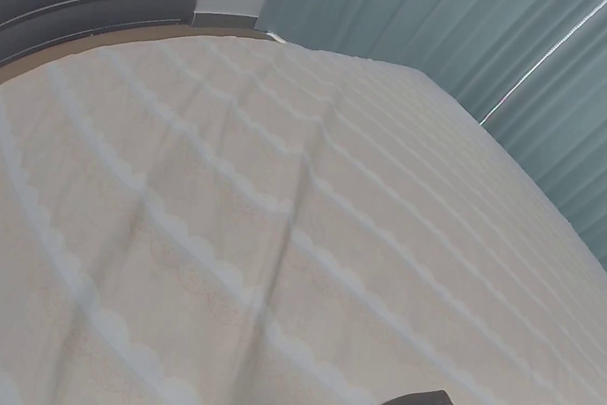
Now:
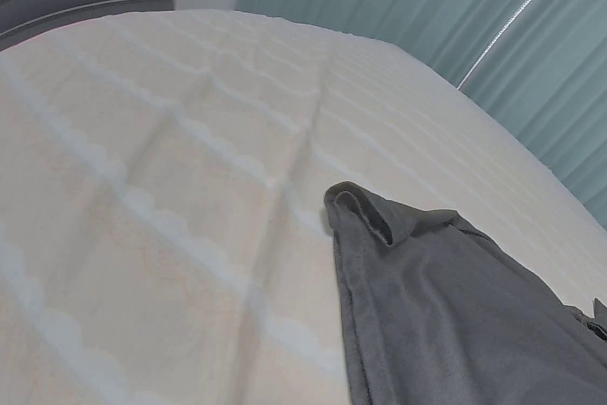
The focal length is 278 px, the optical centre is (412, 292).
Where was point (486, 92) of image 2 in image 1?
[513, 128]
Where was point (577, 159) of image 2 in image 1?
[602, 210]
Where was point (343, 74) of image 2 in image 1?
[341, 141]
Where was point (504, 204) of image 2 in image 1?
[515, 325]
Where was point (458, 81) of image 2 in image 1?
[483, 114]
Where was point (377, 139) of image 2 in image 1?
[364, 274]
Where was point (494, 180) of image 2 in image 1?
[509, 283]
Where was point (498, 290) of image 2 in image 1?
out of view
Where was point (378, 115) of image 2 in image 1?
[374, 217]
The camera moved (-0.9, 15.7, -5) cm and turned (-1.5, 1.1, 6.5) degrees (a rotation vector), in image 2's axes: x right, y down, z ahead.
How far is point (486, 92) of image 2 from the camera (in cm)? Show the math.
Match in image 1: (513, 128)
Lens distortion: too large to triangulate
Depth ≈ 123.3 cm
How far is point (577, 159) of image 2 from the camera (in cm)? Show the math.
Match in image 1: (602, 210)
Lens distortion: too large to triangulate
Depth ≈ 130.0 cm
